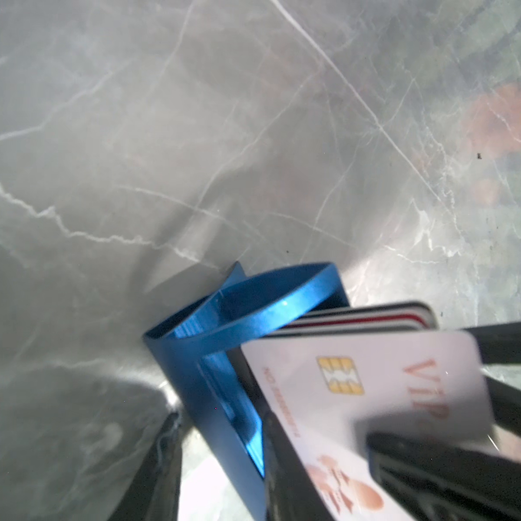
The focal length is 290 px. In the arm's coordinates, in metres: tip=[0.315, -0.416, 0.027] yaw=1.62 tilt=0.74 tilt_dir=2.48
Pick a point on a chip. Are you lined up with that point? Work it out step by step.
Chip: pixel (338, 375)
Spot straight below the gripper: (229, 425)
Gap right in the image ≈ 0.013 m
Gap up in the image ≈ 0.021 m
Image right, in the arm's axes = (cos(yaw), sin(yaw)) = (cos(1.62), sin(1.62)) = (-0.049, 0.999)
Image up, in the arm's axes = (-sin(yaw), cos(yaw)) = (-0.999, -0.049)
Move = gap right × image right + gap up × image up = 0.013 × (-0.049, 0.999) + 0.021 × (-0.999, -0.049) = (-0.022, 0.012) m
New position = tip + move = (0.315, -0.416) + (-0.022, 0.012) = (0.293, -0.404) m
Length of the move = √((-0.022)² + 0.012²) = 0.025 m
Lined up (within 0.02 m)? 0.025 ≥ 0.02, so no
